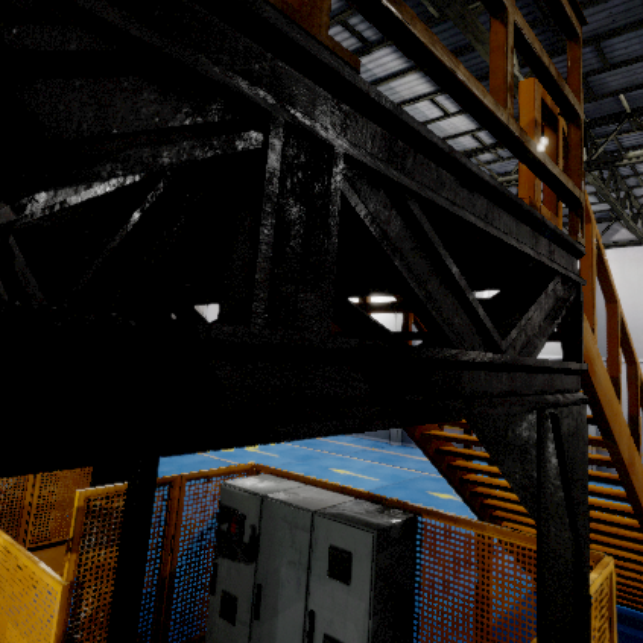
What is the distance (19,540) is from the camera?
322 inches

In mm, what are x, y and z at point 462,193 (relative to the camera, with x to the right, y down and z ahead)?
(464, -416, 1501)

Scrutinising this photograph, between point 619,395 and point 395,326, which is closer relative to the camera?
point 619,395

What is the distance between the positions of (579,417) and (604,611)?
198 centimetres

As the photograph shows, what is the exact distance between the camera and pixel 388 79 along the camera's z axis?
922 centimetres

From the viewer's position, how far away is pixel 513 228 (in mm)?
1790

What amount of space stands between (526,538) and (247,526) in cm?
269

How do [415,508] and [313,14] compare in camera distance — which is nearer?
[313,14]

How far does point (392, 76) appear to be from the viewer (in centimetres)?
914

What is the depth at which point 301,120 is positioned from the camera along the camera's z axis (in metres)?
0.95

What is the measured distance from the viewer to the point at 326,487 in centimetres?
540

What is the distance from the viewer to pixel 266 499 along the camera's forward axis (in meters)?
5.00

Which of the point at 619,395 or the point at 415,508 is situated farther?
the point at 415,508

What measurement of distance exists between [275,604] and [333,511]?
1.01 metres

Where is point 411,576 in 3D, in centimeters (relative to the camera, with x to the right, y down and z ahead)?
(82, 222, 442)

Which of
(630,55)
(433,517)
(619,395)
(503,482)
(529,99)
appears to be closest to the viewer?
(529,99)

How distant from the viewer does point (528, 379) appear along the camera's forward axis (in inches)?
73.4

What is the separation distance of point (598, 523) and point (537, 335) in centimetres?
437

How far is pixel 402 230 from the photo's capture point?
1.26 metres

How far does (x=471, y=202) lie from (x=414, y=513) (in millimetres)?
3791

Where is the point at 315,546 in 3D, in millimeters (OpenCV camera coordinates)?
(-10, 1945, 4496)

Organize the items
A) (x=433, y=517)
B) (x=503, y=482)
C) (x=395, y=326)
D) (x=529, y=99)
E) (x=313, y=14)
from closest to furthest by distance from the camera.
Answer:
1. (x=313, y=14)
2. (x=529, y=99)
3. (x=433, y=517)
4. (x=503, y=482)
5. (x=395, y=326)

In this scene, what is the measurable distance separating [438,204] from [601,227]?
721 inches
